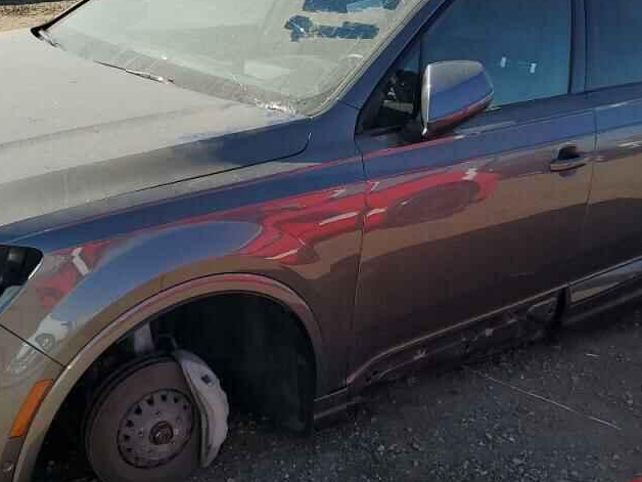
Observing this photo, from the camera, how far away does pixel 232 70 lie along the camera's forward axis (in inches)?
136

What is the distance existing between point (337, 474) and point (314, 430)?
186mm

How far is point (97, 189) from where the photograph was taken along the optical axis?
2.65 metres

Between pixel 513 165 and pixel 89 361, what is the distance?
1743 mm

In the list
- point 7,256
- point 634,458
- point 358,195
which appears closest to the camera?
point 7,256

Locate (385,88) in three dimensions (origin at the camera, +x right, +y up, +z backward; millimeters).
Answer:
(208, 494, -3266)

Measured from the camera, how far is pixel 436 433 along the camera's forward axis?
12.4ft

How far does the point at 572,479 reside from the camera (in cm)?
364

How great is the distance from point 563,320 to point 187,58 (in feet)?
6.22

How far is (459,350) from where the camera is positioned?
3.81 m

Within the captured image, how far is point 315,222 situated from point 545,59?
134 centimetres

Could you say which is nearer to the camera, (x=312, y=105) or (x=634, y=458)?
(x=312, y=105)

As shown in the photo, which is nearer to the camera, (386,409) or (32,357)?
(32,357)

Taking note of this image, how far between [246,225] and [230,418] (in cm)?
109

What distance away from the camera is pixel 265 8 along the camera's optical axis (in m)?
3.70

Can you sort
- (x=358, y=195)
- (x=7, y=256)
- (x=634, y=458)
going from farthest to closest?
(x=634, y=458), (x=358, y=195), (x=7, y=256)

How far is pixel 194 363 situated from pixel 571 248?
1.72 meters

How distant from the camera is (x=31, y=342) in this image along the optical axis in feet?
8.13

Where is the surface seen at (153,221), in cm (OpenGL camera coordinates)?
(-45, 5, -268)

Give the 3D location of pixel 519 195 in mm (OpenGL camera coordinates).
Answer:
(719, 164, -3696)

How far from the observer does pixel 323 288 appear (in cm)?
315

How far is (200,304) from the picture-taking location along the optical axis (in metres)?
3.12

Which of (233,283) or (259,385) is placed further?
(259,385)
